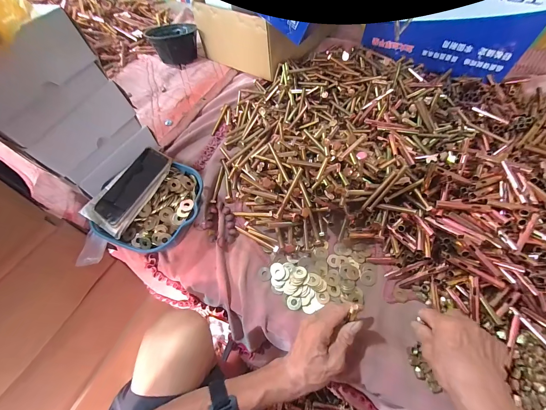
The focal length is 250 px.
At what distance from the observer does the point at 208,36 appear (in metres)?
0.765

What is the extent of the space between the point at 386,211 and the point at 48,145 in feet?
1.904

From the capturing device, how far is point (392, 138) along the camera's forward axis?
0.521 meters

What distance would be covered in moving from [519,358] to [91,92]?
772mm

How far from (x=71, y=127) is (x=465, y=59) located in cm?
92.4

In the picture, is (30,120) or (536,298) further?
(536,298)

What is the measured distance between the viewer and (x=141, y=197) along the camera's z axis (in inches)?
17.66

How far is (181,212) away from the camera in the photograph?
0.455 meters

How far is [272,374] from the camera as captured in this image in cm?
35.2

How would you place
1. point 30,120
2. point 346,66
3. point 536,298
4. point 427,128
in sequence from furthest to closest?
1. point 346,66
2. point 427,128
3. point 536,298
4. point 30,120

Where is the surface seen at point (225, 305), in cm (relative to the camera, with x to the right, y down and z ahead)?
(-8.3, 17.7, 43.7)

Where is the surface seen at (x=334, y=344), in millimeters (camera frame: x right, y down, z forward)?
(86, 196, 351)

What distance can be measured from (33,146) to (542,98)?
1101 mm

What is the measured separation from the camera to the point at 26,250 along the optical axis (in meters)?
0.397

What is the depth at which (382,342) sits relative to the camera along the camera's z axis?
0.394 meters

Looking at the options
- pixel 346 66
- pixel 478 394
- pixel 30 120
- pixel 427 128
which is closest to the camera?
pixel 478 394

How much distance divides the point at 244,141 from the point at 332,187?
24.5 cm

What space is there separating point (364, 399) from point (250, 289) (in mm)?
293

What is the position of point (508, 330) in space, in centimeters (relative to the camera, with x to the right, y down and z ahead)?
(35.5, 18.8, 37.4)

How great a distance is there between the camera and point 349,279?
44.4 cm

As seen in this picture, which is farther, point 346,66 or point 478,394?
point 346,66

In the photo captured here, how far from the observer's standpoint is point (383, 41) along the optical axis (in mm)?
713

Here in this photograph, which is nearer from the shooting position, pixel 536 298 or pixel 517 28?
pixel 536 298
